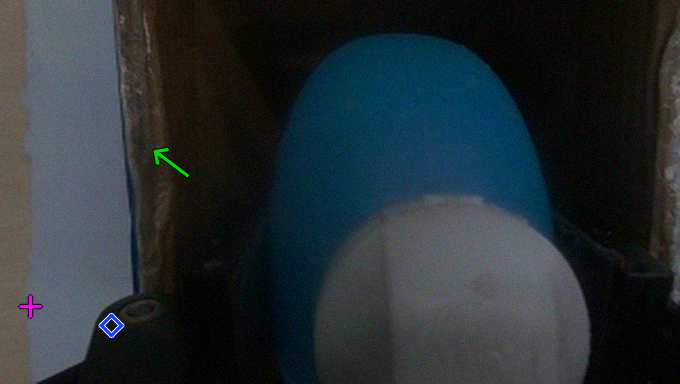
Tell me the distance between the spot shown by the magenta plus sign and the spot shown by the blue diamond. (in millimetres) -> 256 mm
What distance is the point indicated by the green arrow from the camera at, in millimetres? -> 86 mm
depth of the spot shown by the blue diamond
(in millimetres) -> 65 mm
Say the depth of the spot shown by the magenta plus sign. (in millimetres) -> 269 mm
